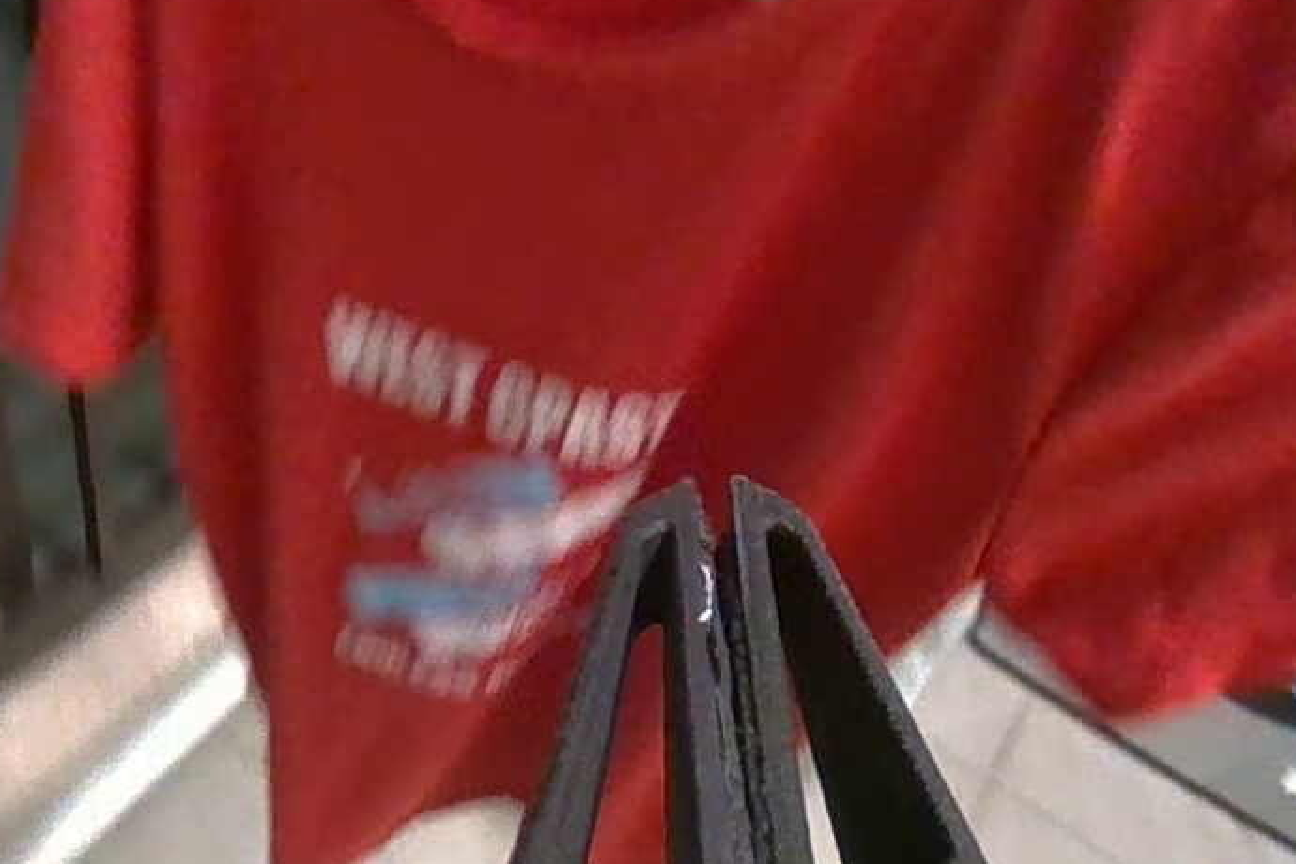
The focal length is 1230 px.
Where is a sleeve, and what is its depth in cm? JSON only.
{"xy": [70, 292], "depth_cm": 51.2}
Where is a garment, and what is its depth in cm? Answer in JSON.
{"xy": [998, 241], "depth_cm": 38.2}
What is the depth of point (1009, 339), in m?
0.398
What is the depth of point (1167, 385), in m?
0.378
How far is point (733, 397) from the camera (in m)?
0.455
